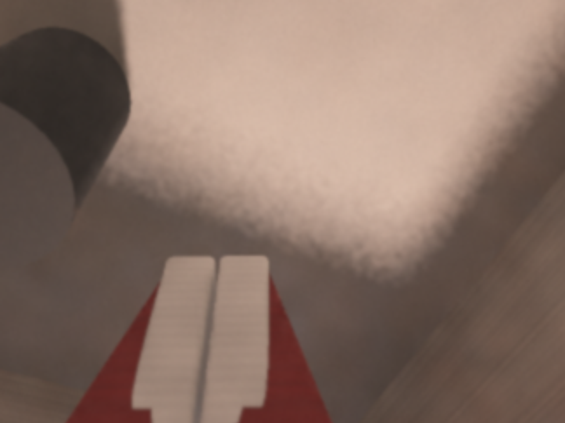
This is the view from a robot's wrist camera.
Depth reading at the bin at 311,126? Answer in centimetres. Digits only.
12.8
Tell me if pixel 351,194 is nearer to the camera than 21 centimetres.
Yes
What distance separates pixel 154,98 from the camera? Answer in centimetres. Digits only.
12.0
What is the depth value of pixel 522,75? Answer in centimetres. Digits only.
12.6
Pixel 236,201 — depth? Answer in centimetres. Digits only.
13.7
Compared to pixel 126,32, how much farther from the lens is pixel 541,162? Answer in centimetres. Digits only.
2.7
